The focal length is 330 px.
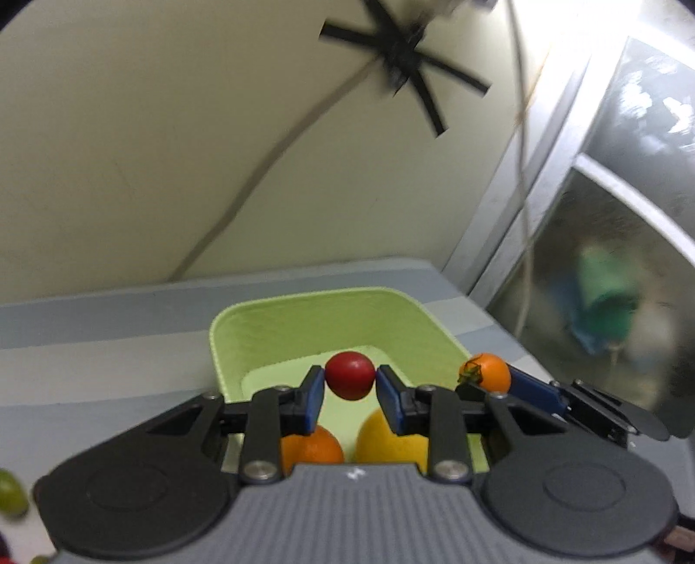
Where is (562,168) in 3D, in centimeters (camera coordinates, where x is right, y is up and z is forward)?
(31.0, 19.3, 38.6)

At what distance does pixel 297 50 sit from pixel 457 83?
0.640 feet

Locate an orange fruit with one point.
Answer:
(312, 447)

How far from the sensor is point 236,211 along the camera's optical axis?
0.28 m

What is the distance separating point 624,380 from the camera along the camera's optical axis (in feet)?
1.18

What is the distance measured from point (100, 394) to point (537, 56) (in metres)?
0.62

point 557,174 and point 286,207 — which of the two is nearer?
point 286,207

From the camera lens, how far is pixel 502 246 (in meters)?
0.49

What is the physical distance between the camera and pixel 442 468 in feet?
0.20

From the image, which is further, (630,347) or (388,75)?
(630,347)

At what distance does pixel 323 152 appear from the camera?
0.940ft

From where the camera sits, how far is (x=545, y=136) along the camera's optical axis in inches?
14.67

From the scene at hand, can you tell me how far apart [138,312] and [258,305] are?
0.411 ft

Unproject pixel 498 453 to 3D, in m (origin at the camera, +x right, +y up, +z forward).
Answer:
(0.037, -0.040, 0.071)

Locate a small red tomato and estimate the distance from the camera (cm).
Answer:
(351, 375), 13.9 cm

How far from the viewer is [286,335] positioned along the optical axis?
23.6cm

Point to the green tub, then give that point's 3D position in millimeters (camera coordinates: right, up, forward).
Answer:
(304, 321), at (-38, -18, 240)

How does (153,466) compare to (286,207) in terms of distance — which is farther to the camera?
(286,207)

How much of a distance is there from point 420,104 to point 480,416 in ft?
1.06

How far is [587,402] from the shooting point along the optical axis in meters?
0.15
